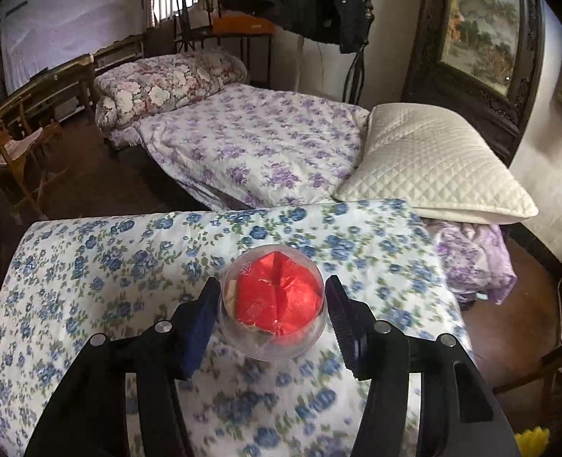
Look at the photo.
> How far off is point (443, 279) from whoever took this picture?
It's about 170 mm away.
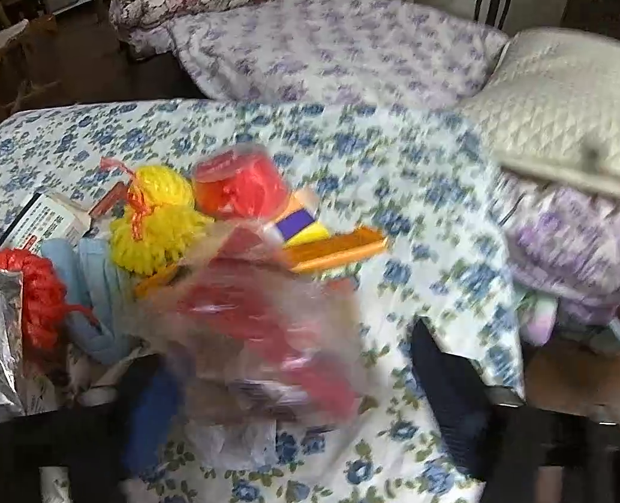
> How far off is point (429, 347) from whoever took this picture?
It's about 97 mm away.
